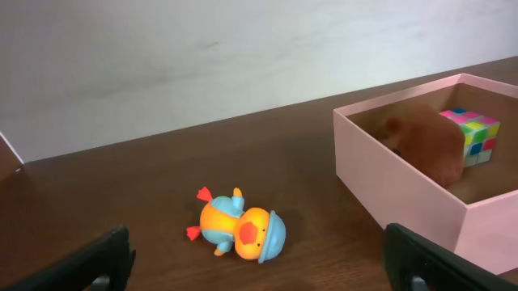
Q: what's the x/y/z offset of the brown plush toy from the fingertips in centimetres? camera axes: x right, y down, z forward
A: (17.7, -4.4, 18.5)
